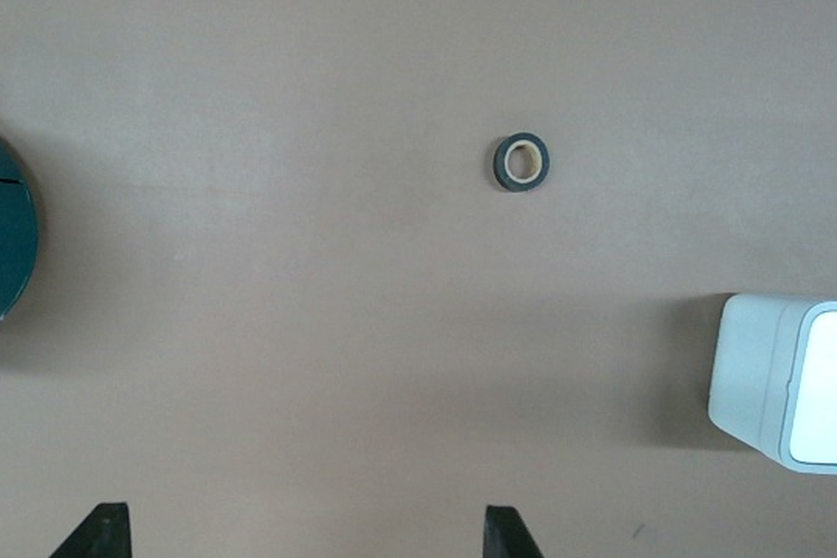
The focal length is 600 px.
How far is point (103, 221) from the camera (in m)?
0.61
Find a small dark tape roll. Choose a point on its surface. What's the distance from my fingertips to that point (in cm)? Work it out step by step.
Where the fingertips would meet: pixel (307, 545), depth ≈ 16.4 cm
Small dark tape roll: pixel (524, 140), depth ≈ 57.7 cm
Forward = object depth - fingertip depth = 57.7 - 16.4 = 41.3 cm
Right of the fingertips ≈ 18.3 cm
Down from the fingertips ≈ -23.2 cm
Total distance = √(forward² + right² + down²) = √(41.3² + 18.3² + (-23.2)²) = 50.8 cm
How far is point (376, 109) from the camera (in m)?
0.59
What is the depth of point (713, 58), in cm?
57.9
